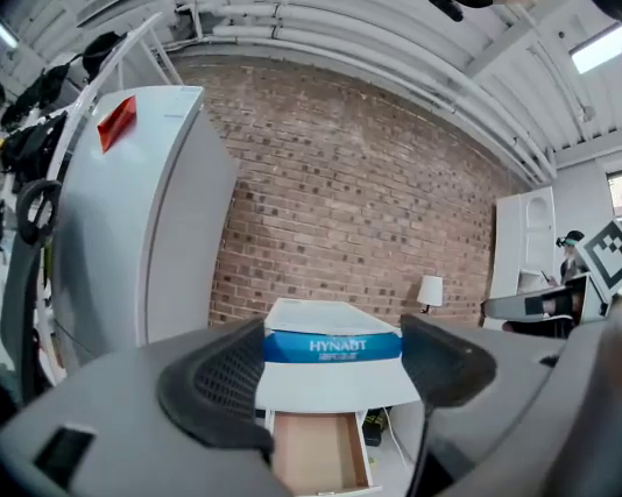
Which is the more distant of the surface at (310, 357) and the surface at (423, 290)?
surface at (423, 290)
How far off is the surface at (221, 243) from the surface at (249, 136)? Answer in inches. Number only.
25.8
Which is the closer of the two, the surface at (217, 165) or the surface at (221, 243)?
surface at (217, 165)
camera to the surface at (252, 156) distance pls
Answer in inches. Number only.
36.9
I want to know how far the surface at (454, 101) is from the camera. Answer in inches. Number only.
32.9
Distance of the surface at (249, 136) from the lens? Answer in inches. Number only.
36.6
